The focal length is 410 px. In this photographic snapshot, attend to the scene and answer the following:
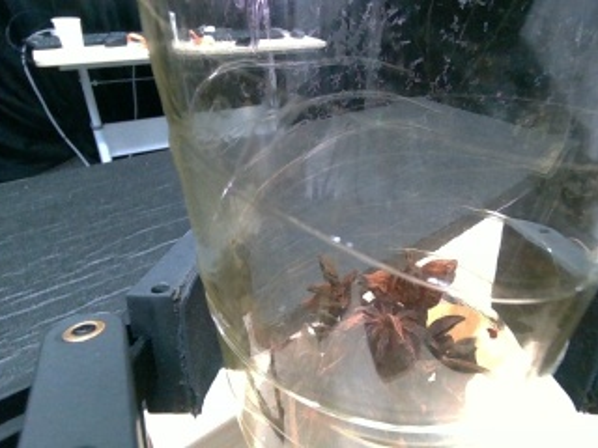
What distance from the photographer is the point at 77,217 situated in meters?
0.227

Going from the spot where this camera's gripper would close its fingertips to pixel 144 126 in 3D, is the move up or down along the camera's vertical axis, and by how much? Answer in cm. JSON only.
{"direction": "up", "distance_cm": 44.4}

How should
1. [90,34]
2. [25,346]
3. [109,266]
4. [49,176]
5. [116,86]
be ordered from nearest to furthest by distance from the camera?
1. [25,346]
2. [109,266]
3. [49,176]
4. [90,34]
5. [116,86]

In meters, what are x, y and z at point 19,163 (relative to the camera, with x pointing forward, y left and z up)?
(1.968, 1.262, 0.276)

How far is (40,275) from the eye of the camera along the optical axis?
184mm

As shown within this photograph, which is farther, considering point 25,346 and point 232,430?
point 25,346

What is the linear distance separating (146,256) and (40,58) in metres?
1.432

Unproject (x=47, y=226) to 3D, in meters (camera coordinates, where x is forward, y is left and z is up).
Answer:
(0.220, 0.128, -0.001)

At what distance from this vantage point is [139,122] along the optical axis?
6.091ft

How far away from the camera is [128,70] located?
174.8cm

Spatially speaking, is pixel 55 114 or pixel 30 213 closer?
pixel 30 213

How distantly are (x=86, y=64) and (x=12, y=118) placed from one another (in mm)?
771

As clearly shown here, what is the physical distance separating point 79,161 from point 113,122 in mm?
366

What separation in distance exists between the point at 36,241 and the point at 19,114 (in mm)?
2021

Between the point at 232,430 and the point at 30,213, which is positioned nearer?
the point at 232,430

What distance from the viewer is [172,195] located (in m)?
0.250

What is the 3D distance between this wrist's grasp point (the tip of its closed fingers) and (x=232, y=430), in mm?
69

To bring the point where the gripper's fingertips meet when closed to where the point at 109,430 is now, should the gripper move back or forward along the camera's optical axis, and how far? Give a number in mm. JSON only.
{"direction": "back", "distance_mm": 64}

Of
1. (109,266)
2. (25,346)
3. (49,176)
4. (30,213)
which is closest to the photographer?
(25,346)

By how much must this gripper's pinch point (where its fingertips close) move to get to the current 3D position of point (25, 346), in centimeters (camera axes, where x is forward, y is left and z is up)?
(3.8, 11.5, -3.5)

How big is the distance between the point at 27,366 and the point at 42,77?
200.3 cm

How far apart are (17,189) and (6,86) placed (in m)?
1.908

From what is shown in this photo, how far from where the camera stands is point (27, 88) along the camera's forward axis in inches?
70.82

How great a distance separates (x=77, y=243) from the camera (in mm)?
206

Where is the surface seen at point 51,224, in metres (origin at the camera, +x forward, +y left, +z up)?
(0.221, 0.127, -0.001)

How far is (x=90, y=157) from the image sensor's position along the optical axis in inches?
80.66

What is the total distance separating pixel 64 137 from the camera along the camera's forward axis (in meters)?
1.951
